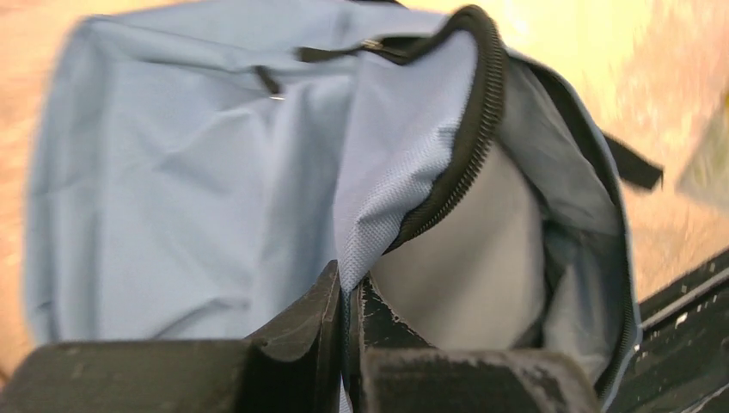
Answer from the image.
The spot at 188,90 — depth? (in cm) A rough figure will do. 27
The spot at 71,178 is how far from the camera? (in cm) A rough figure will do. 26
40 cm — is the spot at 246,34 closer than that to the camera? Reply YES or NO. YES.
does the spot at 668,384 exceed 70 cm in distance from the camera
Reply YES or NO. NO.
